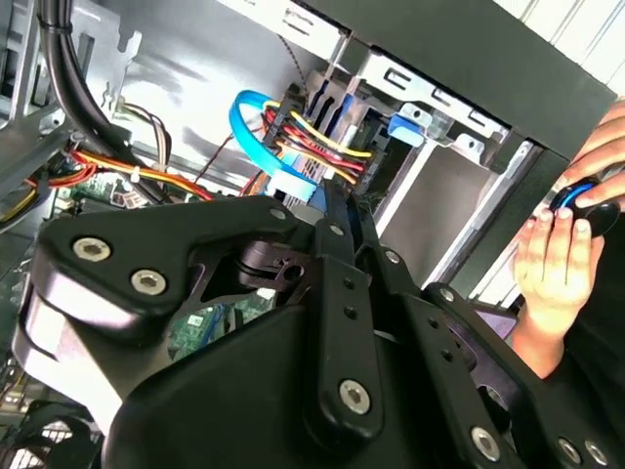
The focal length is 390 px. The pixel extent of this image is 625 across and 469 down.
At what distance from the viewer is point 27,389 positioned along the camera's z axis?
0.362 metres

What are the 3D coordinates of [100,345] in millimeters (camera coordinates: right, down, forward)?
(-36, 19, 66)

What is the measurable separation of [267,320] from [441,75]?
0.437ft

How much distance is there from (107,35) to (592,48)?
0.405 metres

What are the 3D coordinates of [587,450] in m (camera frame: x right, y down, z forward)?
(0.057, 0.045, 0.079)

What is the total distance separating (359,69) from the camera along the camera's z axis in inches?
6.23

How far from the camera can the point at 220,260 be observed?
9.9 cm

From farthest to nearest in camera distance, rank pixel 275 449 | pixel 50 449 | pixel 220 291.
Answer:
1. pixel 50 449
2. pixel 220 291
3. pixel 275 449

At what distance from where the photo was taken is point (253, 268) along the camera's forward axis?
4.45 inches

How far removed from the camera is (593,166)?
37.7 centimetres

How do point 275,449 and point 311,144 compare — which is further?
point 311,144

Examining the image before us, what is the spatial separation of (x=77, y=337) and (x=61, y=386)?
18 mm

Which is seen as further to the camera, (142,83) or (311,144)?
(142,83)

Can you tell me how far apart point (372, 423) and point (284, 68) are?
297 mm

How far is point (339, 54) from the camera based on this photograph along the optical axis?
6.09 inches

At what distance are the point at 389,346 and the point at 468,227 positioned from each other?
138 mm

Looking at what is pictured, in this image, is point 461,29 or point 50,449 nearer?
point 461,29

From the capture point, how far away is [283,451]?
0.058 m

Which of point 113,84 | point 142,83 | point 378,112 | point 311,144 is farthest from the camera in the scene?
point 142,83

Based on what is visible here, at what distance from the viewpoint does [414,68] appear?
0.160 metres

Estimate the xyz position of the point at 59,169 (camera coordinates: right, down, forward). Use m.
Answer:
(-0.188, -0.047, 0.285)

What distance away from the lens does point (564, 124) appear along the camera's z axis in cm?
18.3

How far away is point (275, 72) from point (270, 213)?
23.3cm
